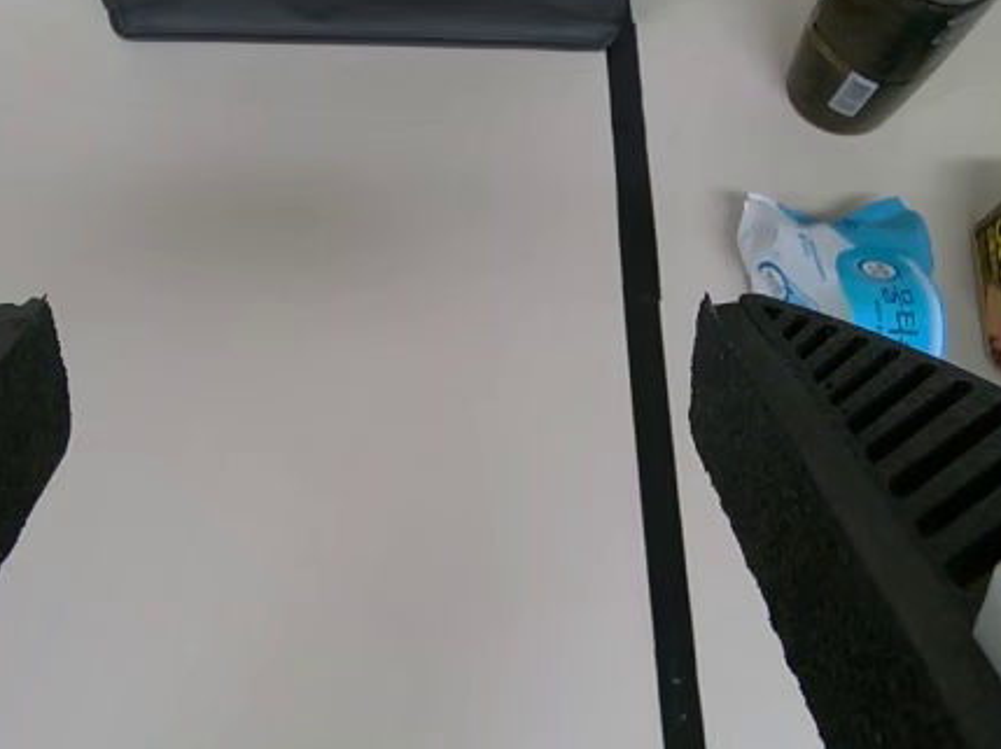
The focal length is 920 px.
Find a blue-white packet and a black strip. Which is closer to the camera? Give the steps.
Blue-white packet: at (855, 267), depth ≈ 43.0 cm
Black strip: at (684, 743), depth ≈ 39.0 cm
Comparison: 39.0 < 43.0
Answer: black strip
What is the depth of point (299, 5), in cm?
52.5
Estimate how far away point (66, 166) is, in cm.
50.6
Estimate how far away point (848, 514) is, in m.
0.07
